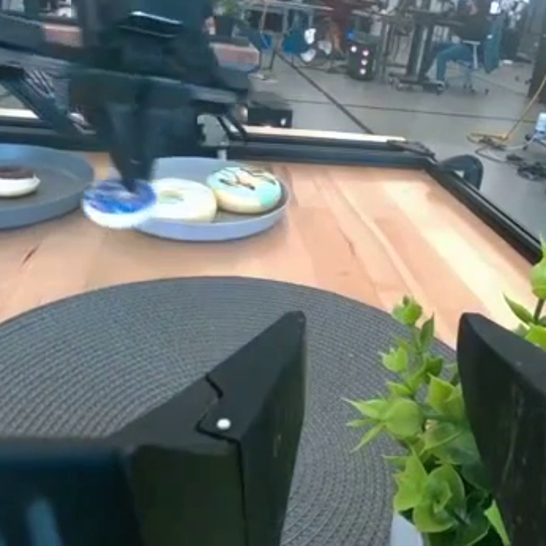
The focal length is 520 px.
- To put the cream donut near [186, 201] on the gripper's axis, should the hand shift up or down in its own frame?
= down
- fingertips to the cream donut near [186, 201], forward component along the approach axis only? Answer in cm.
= 37.7
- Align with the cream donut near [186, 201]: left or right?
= left
